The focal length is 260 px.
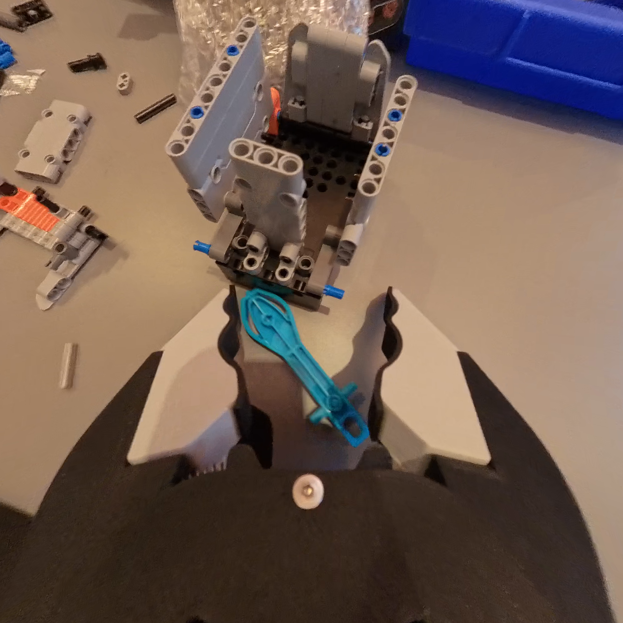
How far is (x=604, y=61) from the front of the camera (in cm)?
15.0

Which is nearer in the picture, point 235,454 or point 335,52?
point 235,454

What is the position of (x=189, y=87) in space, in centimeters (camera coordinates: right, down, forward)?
(-8.1, -14.9, 17.4)

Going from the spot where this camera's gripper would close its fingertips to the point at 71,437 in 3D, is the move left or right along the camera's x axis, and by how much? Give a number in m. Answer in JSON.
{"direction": "left", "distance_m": 0.122}

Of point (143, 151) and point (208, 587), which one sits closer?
point (208, 587)

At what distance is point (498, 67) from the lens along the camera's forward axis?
0.172 meters

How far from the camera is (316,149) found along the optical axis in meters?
0.149

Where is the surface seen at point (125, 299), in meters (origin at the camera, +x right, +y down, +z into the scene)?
(-0.108, -0.007, 0.151)

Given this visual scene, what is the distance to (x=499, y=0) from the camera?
141 millimetres

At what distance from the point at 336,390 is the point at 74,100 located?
0.863 ft

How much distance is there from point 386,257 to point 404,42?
18.1 cm

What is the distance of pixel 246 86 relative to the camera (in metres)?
0.110

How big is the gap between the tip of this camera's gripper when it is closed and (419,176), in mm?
107

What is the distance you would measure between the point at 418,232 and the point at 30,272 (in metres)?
0.234

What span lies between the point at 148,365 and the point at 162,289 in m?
0.085

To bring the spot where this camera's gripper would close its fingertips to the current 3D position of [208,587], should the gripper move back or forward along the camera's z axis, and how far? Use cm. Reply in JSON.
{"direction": "back", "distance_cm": 11.4}

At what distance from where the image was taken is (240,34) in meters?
0.104

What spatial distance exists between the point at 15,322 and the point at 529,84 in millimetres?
351

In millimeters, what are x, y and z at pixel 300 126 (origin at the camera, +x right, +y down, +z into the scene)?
(-6, -103, 145)

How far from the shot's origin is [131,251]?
0.518ft

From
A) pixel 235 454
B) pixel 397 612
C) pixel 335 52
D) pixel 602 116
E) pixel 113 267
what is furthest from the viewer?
pixel 602 116

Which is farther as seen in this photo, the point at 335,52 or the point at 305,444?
the point at 305,444

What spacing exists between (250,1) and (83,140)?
135 millimetres

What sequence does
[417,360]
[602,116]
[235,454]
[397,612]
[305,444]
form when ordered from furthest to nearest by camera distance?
[602,116] > [305,444] > [417,360] > [235,454] > [397,612]

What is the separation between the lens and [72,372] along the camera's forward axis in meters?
0.140

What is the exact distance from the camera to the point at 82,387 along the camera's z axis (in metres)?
0.139

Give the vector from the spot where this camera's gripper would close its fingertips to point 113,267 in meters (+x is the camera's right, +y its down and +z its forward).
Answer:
(-0.118, -0.011, 0.003)
